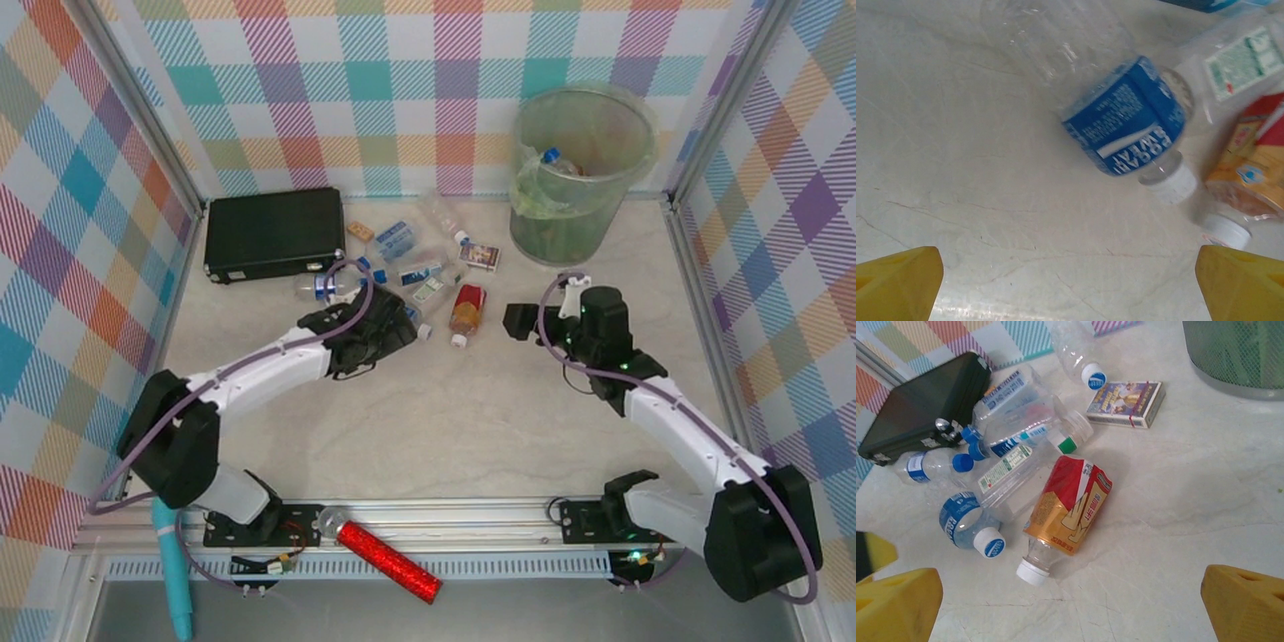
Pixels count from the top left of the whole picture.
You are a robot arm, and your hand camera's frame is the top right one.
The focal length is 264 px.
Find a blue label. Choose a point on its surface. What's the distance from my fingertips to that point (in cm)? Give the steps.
Where the fingertips would meet: at (1068, 260), depth: about 9.3 cm
Blue label: at (1130, 120), depth: about 13.5 cm
Ahead = object depth - fingertip depth = 13.5 - 9.3 = 4.2 cm
Right of the fingertips: about 3.2 cm
Down from the fingertips: about -5.6 cm
Straight-line distance = sqrt(ahead^2 + right^2 + down^2) = sqrt(4.2^2 + 3.2^2 + (-5.6)^2) = 7.7 cm
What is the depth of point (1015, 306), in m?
0.177
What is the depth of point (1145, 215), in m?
0.210
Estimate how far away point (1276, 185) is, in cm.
17.9
